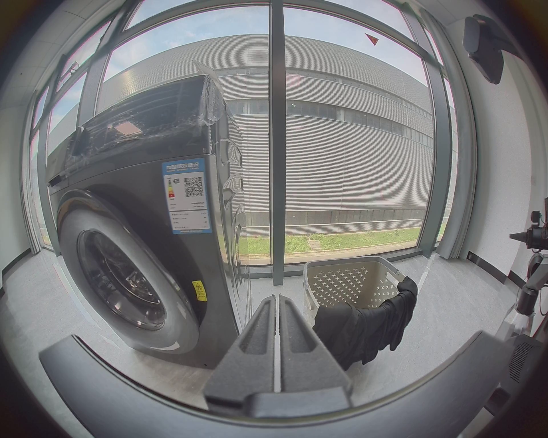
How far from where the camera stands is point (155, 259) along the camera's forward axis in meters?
0.17

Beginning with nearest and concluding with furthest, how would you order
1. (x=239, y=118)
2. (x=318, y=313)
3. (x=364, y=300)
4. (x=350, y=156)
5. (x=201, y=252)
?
1. (x=201, y=252)
2. (x=318, y=313)
3. (x=364, y=300)
4. (x=239, y=118)
5. (x=350, y=156)

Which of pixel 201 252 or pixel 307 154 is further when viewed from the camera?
pixel 307 154

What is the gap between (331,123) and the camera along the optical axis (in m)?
0.75

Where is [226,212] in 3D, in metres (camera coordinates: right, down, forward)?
(-0.087, -0.013, 0.270)

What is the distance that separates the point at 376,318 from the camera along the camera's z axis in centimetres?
31.8

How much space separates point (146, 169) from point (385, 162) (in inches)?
48.33

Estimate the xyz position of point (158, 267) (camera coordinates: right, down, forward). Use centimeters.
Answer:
(-16.5, 7.0, 17.4)

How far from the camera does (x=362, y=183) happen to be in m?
0.89

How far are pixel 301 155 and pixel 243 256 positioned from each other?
25.48 inches

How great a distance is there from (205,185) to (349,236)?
106.0cm

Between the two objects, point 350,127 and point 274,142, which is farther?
point 350,127

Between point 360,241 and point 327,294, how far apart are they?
0.63 meters

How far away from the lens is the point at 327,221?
0.96 meters

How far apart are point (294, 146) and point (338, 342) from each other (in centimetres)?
88.4

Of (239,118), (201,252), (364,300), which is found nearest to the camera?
(201,252)

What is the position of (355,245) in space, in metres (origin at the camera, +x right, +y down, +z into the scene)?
(0.630, 0.207, 1.041)

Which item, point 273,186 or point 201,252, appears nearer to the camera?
point 201,252

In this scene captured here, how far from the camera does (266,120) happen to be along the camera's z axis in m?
0.72

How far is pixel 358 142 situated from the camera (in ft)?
2.61

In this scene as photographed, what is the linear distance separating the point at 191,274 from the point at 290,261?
2.828 feet

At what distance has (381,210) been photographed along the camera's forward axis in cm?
96.9

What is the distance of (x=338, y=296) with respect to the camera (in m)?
0.61
